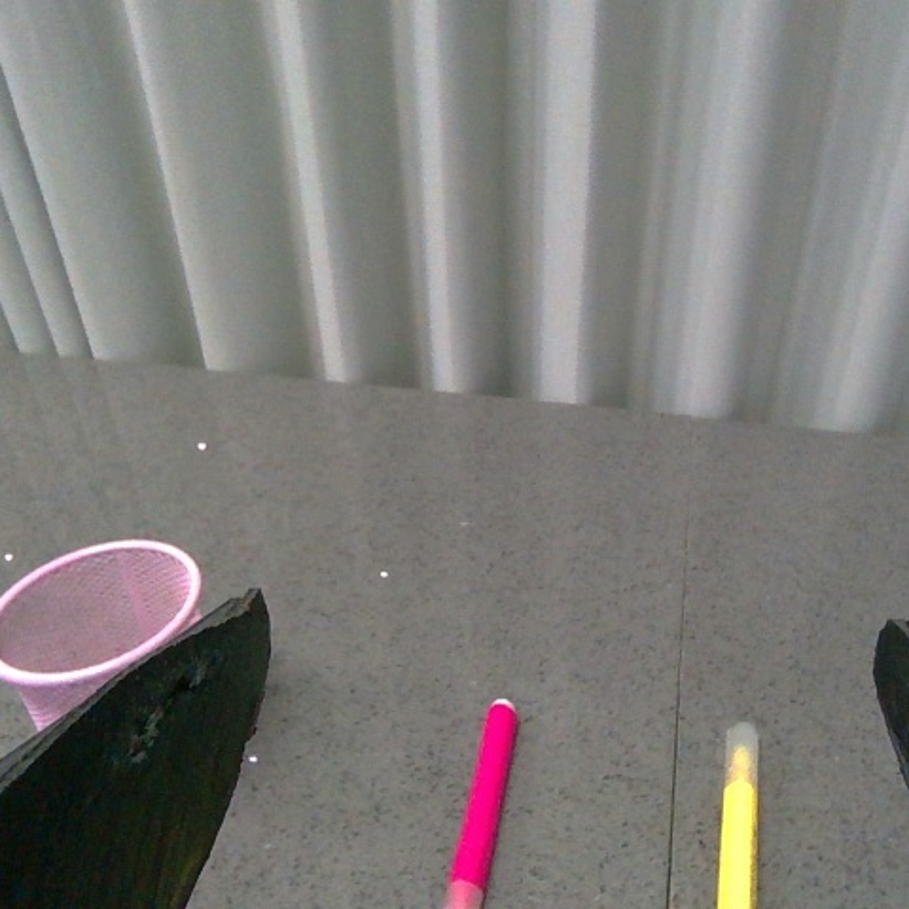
Operator: The pink cup, left of the hand or right of it?
Robot: Left.
Operator: how far ahead of the gripper tips is the pink pen seen at <485, 798> along its axis
Robot: 143 mm.
Operator: which direction should the robot hand go, and how much, to face the yellow pen seen at <739, 834> straight on
Robot: 88 mm to the right / 228 mm down.
Operator: in gripper-cam coordinates, is the pink pen seen at <485, 798> an up move or a down move?
Robot: Down.
Operator: How much do the fingers need to go left or right to get in line with the pink pen seen at <485, 798>?
Robot: 21 mm to the left.
